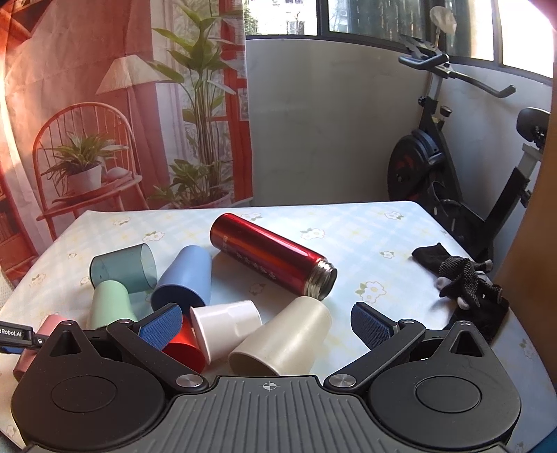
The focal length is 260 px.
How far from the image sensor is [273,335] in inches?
8.28

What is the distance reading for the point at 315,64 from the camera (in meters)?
1.04

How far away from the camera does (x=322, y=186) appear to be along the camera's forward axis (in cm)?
143.5

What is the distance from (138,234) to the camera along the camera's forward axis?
0.46 metres

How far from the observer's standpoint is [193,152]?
922 millimetres

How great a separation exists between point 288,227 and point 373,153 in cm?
111.0

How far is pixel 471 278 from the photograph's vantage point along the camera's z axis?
0.28 meters

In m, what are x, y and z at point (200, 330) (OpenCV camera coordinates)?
(-0.062, 0.078, 0.219)

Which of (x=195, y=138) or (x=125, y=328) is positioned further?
(x=195, y=138)

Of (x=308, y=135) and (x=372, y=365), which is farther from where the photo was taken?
(x=308, y=135)

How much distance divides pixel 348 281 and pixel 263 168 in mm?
1139

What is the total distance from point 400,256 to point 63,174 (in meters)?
0.98

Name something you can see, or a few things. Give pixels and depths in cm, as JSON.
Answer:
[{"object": "black glove", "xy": [467, 286], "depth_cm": 27.3}, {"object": "exercise bike", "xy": [453, 174], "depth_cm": 76.5}]

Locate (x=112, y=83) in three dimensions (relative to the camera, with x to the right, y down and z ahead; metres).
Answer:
(-0.511, -0.522, 0.612)

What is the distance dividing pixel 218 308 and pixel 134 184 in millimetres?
802

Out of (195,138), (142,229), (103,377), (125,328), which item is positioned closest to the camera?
(103,377)

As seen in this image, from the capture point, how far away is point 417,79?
103.1 cm

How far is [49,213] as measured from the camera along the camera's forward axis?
2.210 ft
